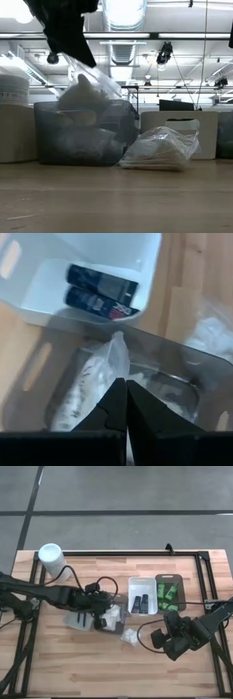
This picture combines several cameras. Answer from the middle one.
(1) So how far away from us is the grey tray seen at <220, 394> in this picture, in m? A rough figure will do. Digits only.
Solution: 0.26
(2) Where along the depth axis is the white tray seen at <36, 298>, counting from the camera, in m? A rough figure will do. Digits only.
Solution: 0.32
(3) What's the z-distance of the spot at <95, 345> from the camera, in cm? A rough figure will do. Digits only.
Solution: 29
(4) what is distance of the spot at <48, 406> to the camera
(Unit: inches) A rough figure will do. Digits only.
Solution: 10
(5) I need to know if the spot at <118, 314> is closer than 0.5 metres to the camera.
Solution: Yes.
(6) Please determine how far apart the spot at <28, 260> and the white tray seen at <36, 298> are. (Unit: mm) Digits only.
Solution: 56
